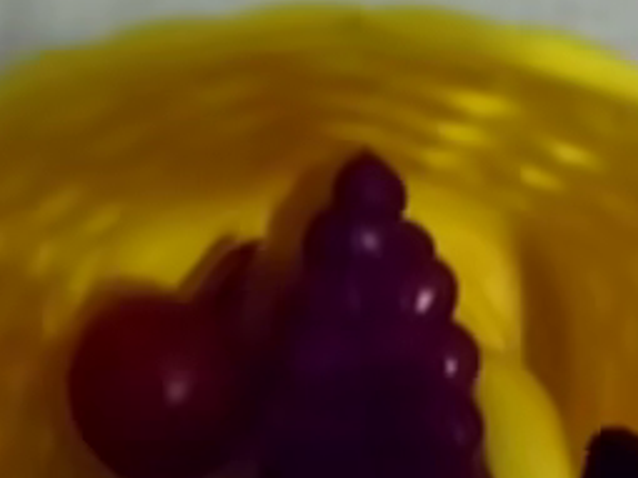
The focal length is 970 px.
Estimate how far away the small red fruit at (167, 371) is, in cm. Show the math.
Actual size: about 4.6 cm
Endpoints: (69, 385), (262, 358)
Apparent size = sqrt((262 - 69)^2 + (385 - 358)^2) = 195 px
Distance = focal length * actual size / apparent size = 970 * 4.6 / 195 = 22.9 cm
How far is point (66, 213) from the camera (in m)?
0.216
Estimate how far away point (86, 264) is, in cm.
23.0
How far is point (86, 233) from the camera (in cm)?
22.5
